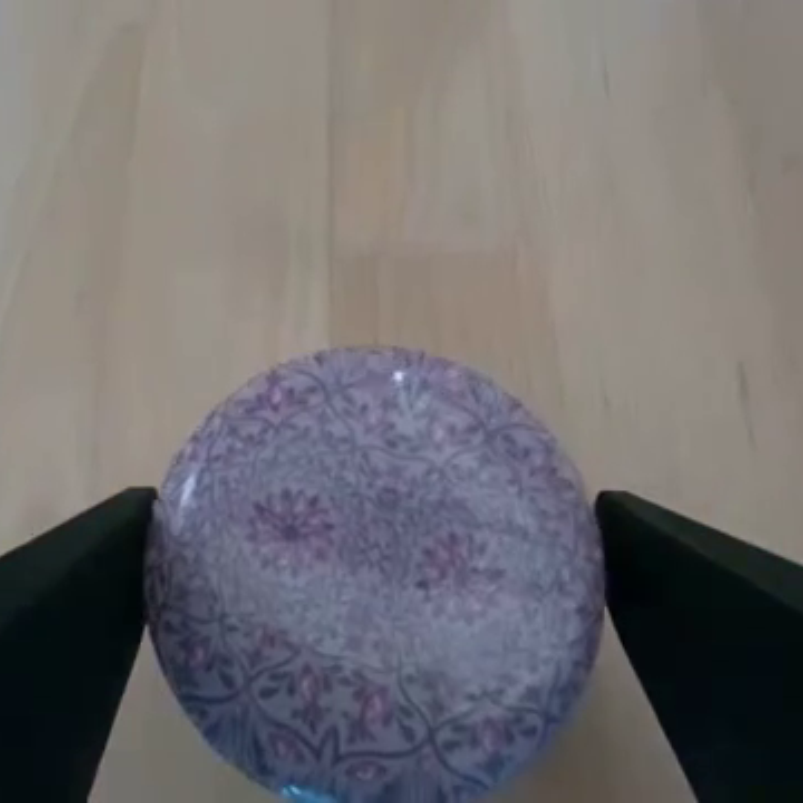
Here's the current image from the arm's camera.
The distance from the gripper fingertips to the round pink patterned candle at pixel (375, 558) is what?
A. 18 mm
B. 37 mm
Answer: A.
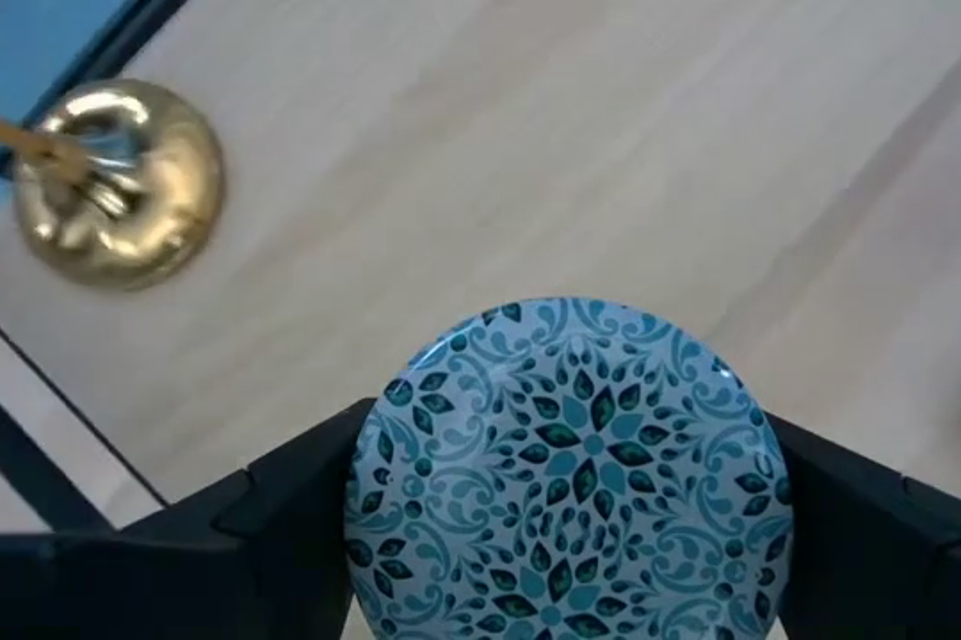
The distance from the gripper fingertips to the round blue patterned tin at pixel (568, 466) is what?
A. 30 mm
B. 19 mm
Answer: A.
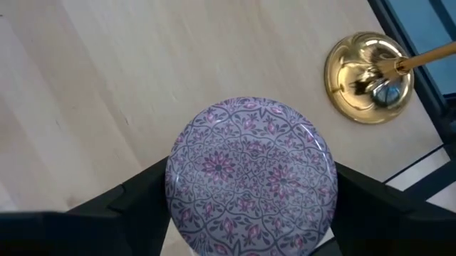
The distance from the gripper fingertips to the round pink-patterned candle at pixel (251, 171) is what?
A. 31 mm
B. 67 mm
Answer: A.
